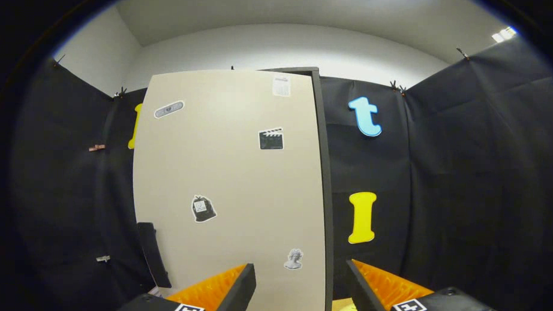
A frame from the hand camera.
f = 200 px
In camera coordinates, the black handle at x=152, y=255 has a depth of twenty-five centimetres.
Seen from the camera, the spot at pixel x=440, y=144 lies at a depth of sixty-one centimetres.
The scene depth at the spot at pixel x=340, y=179 is seventy-three centimetres.
By my estimate, the spot at pixel x=312, y=118 is thirty-three centimetres from the camera.
